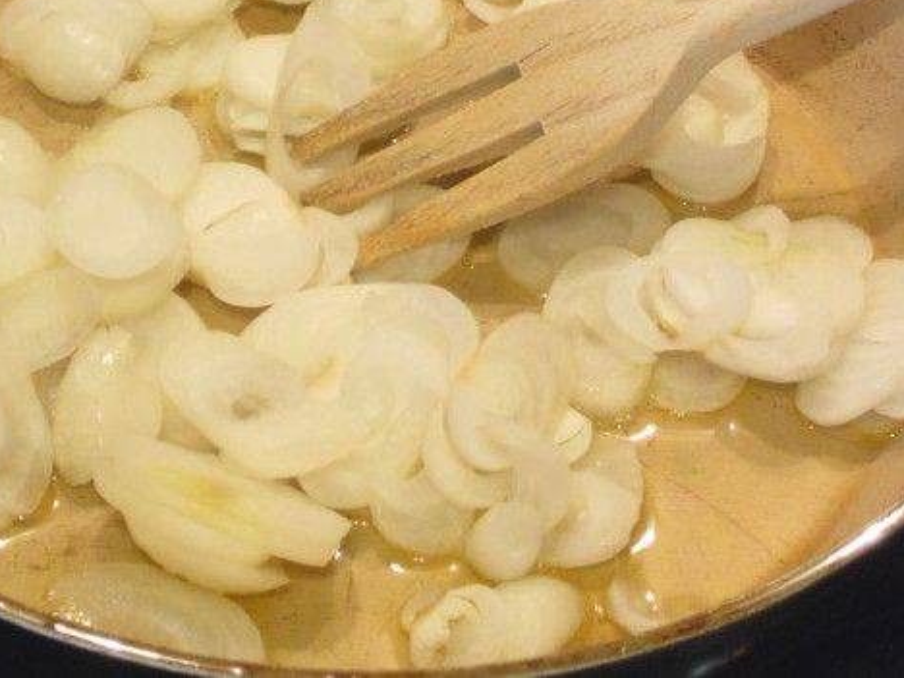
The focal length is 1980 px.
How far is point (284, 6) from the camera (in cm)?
51.7
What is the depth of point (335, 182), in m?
0.46
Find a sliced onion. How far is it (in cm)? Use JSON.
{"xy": [221, 501], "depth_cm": 39.5}
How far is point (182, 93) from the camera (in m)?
0.49
